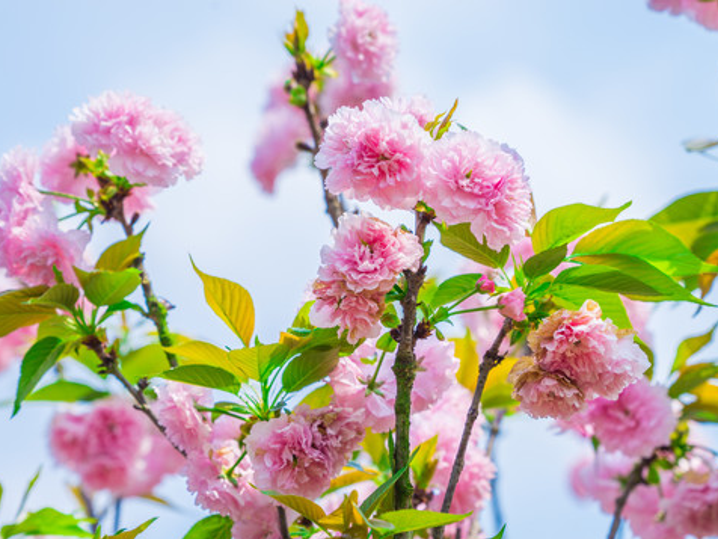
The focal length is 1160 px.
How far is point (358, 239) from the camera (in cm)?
39.1
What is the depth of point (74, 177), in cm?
53.0
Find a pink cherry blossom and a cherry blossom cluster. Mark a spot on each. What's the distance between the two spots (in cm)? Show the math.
Pink cherry blossom: pixel (138, 139), depth ≈ 49.6 cm
Cherry blossom cluster: pixel (58, 171), depth ≈ 52.9 cm
Difference across the image ≈ 4.4 cm
Depth difference = 52.9 − 49.6 = 3.3 cm
Distance = √(difference across the image² + depth difference²) = √(4.4² + 3.3²) = 5.5 cm
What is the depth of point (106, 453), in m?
0.684
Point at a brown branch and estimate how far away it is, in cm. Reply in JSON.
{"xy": [150, 295], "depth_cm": 51.1}
